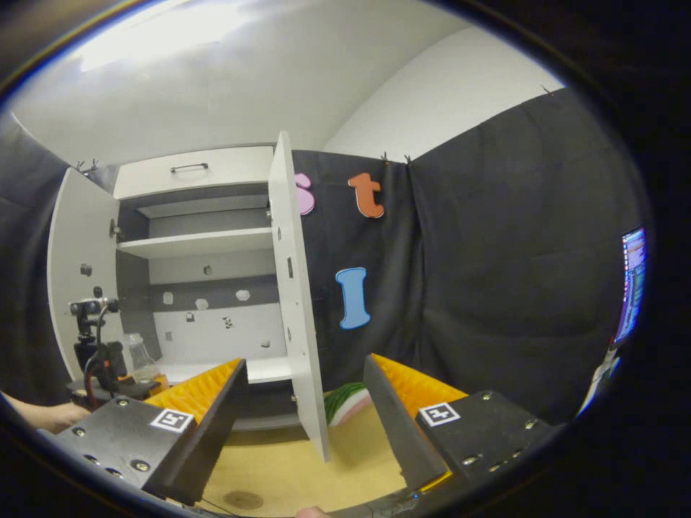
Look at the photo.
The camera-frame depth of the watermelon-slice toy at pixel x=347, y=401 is 72 centimetres.
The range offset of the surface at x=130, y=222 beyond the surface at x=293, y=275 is 11 centimetres.
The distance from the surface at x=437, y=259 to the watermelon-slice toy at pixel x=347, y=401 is 89 centimetres.
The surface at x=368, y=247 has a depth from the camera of 114 centimetres.
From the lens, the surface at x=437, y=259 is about 118 centimetres away.
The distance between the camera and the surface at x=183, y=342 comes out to 65 centimetres.
